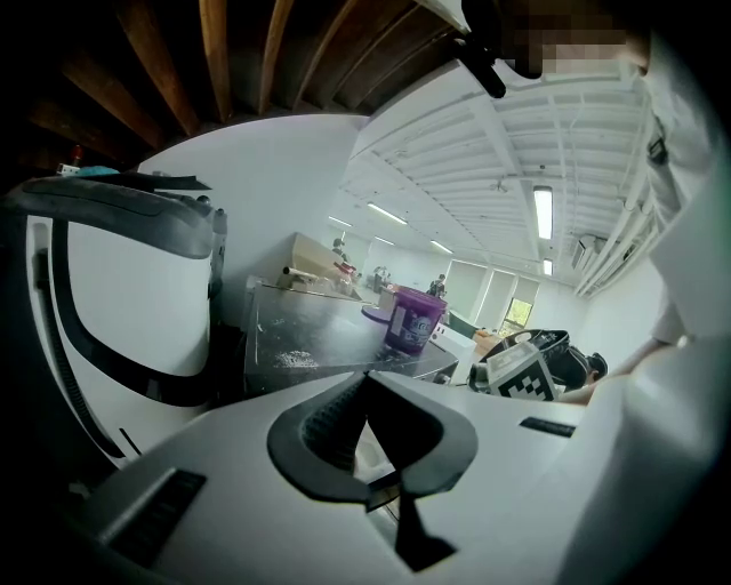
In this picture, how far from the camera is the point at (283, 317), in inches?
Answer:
16.9 in.
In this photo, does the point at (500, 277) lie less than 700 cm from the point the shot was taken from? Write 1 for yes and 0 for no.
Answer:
1
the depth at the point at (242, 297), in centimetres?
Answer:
136.6 cm.
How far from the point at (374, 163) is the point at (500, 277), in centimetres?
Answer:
515.1 cm.
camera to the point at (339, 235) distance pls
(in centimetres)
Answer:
607.8 cm.
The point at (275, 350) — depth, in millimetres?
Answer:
288 mm.
